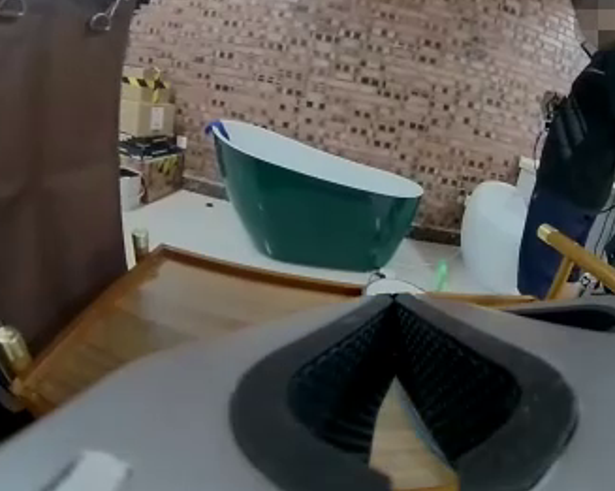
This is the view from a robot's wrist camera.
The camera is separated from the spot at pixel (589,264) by 0.29 m.
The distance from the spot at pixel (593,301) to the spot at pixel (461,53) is 2.06 m.
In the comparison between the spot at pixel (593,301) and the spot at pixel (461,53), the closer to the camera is the spot at pixel (593,301).
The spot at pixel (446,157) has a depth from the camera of 1.80 m.
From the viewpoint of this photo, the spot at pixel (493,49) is 1.35 m away.
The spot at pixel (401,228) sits 1.56 m from the camera.
